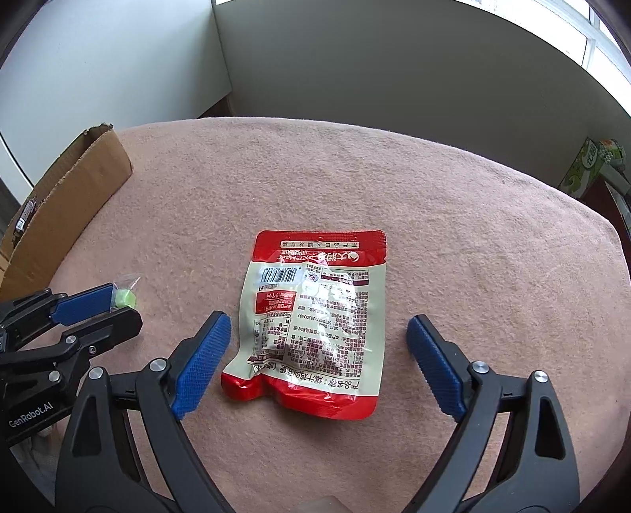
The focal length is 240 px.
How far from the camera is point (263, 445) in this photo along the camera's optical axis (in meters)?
0.087

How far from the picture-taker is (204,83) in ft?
1.662

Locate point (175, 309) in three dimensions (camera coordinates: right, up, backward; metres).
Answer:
(-0.084, -0.032, -0.127)

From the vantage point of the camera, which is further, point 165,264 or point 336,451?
point 165,264

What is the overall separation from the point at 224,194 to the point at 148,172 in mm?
118

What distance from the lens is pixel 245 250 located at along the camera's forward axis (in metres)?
0.145

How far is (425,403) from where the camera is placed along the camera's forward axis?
9.3 cm

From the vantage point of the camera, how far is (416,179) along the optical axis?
0.167m

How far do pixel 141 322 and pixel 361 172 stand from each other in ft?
0.595

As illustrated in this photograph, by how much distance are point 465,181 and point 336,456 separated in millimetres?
206

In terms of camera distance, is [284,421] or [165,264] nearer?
[284,421]

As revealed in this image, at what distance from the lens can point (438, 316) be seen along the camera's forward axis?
116mm

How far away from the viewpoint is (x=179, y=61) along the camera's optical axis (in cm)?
38.6

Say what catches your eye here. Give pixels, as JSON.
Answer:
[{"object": "green carton", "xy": [585, 169]}]

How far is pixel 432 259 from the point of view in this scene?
0.436 feet

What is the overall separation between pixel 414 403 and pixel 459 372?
0.131 ft

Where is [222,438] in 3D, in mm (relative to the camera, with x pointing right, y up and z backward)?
(-46, -90, -88)

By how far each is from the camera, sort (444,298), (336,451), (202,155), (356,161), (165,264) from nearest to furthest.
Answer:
(336,451), (444,298), (165,264), (356,161), (202,155)
